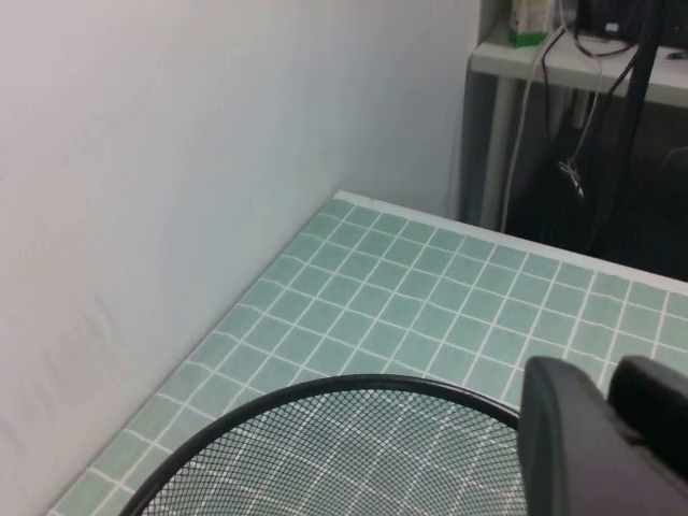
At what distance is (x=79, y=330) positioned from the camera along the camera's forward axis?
1.828 feet

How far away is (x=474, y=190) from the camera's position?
4.813ft

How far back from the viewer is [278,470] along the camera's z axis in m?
0.603

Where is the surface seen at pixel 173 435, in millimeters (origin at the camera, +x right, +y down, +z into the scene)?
(-162, 165, 635)

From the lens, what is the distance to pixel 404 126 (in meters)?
1.036

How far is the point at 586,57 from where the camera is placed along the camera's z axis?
1.179 m

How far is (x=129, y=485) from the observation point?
0.599 meters

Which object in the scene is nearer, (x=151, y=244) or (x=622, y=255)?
(x=151, y=244)

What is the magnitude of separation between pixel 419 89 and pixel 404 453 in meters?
0.635

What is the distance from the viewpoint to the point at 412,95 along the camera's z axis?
1023 millimetres

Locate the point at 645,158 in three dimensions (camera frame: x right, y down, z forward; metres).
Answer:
(1.018, -0.361, 2.180)

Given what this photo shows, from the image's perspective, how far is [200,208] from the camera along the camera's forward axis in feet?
2.127

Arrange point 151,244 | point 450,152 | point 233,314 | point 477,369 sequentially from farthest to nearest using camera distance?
point 450,152
point 233,314
point 477,369
point 151,244

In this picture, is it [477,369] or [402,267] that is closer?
[477,369]

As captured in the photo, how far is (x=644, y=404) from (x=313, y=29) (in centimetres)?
69.0

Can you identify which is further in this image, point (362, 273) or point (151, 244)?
point (362, 273)

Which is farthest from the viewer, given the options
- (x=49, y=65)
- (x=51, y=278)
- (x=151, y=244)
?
(x=151, y=244)

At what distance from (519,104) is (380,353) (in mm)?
774

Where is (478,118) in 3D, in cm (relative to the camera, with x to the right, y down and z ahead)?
(28.5, -30.4, 133.4)

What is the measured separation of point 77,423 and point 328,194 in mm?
437

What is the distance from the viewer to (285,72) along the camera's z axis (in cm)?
70.3

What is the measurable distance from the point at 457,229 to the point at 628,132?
0.241 metres

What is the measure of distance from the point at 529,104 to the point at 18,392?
103.8 centimetres
